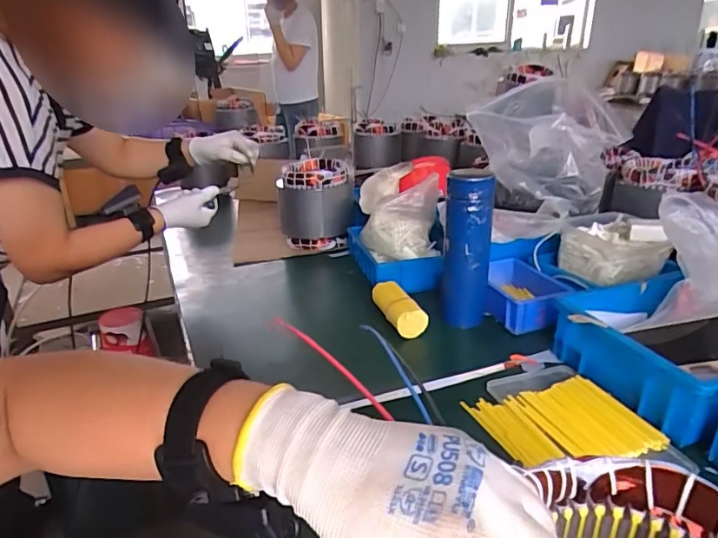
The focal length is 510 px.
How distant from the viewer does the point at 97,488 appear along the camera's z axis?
4.184 ft

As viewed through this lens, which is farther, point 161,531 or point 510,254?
point 161,531

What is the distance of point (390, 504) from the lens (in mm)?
209

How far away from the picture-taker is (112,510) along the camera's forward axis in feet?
4.13

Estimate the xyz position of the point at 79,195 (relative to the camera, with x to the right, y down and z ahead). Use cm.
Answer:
(-59.9, -15.7, 105.1)

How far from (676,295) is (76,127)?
0.99 meters

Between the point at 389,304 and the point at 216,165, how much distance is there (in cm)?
47.0

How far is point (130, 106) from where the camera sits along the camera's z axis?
0.98m

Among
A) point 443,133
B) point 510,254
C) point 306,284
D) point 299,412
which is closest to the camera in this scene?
point 299,412

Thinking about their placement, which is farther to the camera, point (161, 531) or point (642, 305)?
point (161, 531)

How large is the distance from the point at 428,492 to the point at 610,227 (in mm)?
763

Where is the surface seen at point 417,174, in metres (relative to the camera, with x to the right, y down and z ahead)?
(0.114, -0.187, 1.020)

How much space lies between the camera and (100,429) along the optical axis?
280 millimetres

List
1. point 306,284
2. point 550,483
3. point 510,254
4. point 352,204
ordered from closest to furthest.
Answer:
point 550,483 < point 510,254 < point 306,284 < point 352,204

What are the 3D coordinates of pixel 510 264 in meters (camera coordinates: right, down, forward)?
(0.246, -0.008, 0.851)

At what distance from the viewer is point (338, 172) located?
1.02 metres

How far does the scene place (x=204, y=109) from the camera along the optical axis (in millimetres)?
2072

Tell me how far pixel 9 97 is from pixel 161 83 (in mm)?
326

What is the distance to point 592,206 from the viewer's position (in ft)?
2.88

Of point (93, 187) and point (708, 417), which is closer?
point (708, 417)

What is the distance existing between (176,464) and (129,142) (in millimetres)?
897

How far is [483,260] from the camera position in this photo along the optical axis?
73.1 centimetres

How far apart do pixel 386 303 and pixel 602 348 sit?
284 mm
